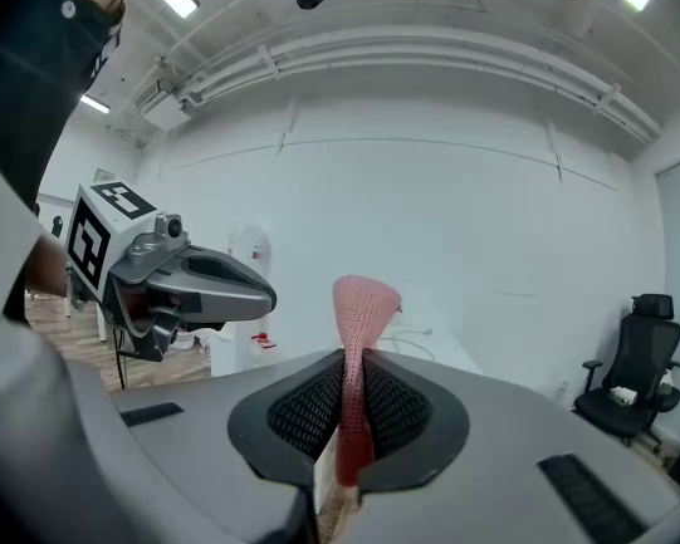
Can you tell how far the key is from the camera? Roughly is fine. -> Not found
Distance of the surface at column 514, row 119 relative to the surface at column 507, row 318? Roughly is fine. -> Approx. 171 centimetres
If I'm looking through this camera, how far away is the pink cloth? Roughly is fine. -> Approx. 11 centimetres
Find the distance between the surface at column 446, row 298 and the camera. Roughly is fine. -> Approx. 119 centimetres
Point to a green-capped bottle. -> No green-capped bottle visible
